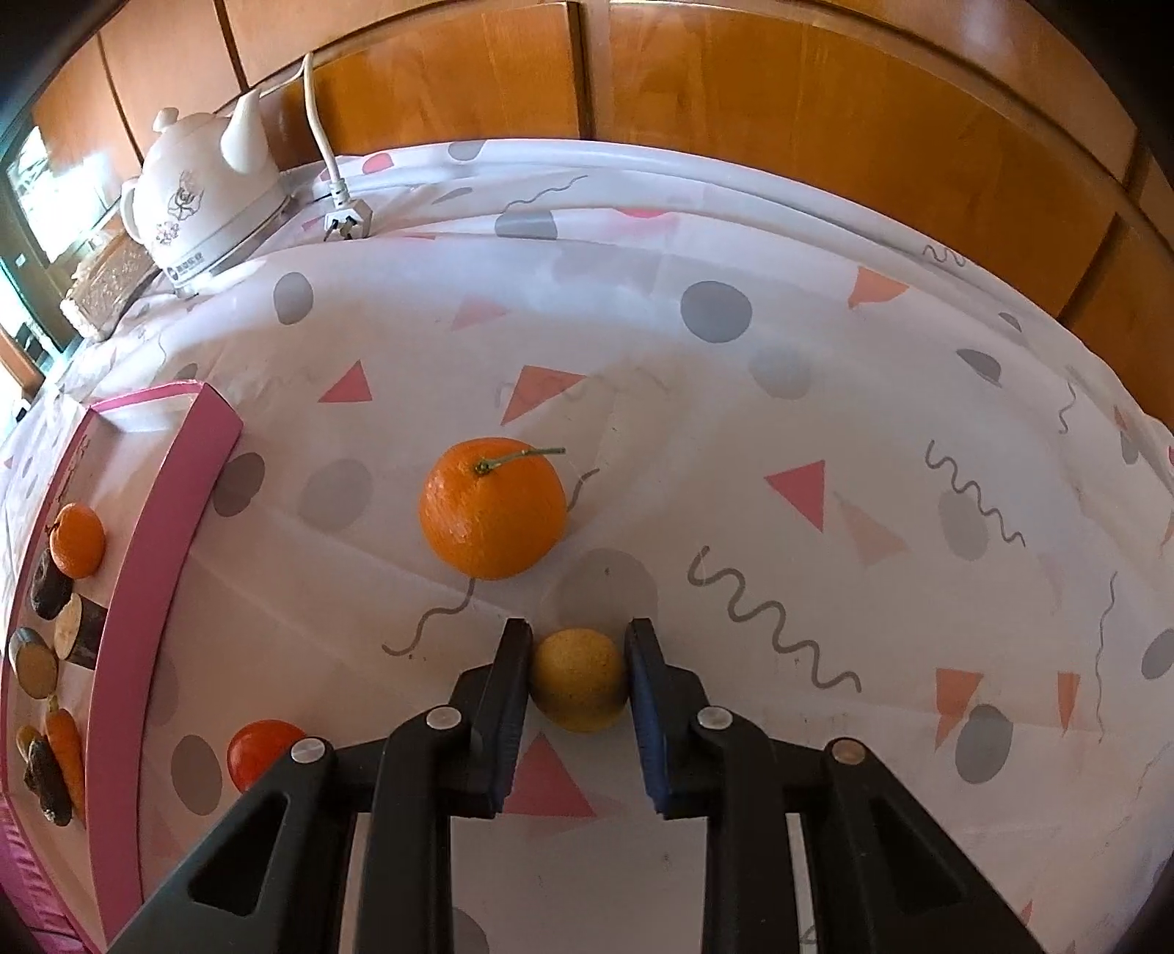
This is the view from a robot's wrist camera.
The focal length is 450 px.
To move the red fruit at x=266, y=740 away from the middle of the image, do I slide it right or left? left
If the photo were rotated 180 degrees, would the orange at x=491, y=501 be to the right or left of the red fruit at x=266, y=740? left
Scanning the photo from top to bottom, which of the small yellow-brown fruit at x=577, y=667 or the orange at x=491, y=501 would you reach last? the small yellow-brown fruit
